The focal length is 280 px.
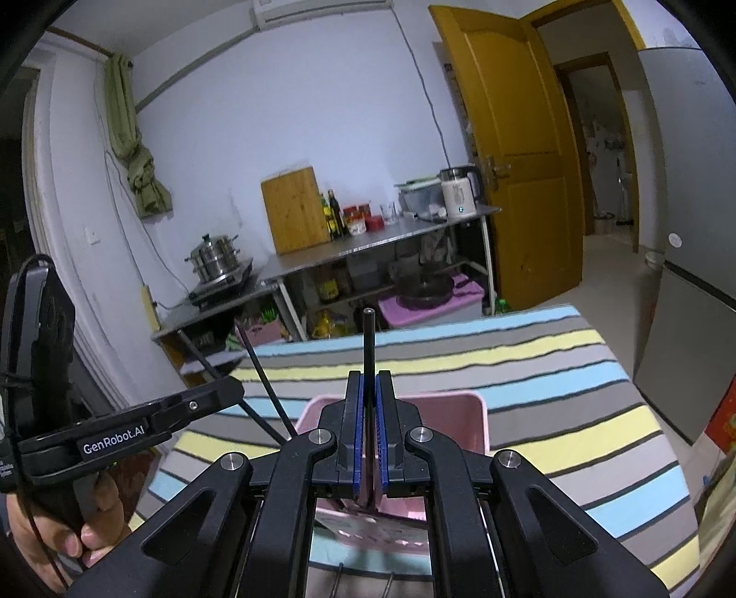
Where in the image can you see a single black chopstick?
(368, 340)

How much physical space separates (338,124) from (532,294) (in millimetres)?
1556

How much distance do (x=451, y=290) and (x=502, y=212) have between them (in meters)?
0.52

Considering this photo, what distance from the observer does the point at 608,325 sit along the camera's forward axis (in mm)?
1218

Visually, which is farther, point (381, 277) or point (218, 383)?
point (381, 277)

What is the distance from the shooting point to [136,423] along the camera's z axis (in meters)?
0.08

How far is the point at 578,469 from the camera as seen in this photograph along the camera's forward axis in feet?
0.65

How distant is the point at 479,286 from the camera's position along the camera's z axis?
1398 mm

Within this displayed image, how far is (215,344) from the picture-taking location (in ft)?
4.28

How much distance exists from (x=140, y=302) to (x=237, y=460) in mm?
1472

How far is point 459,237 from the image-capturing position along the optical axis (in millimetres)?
1614

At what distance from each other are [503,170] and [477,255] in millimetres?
498

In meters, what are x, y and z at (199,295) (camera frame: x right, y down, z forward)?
(-0.766, -0.062, 1.143)

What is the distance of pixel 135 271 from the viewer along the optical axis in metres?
1.07

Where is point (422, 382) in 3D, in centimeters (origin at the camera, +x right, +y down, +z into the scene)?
(8.5, 11.0, 40.6)

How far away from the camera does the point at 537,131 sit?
116.9 cm

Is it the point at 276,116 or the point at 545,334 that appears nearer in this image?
the point at 545,334
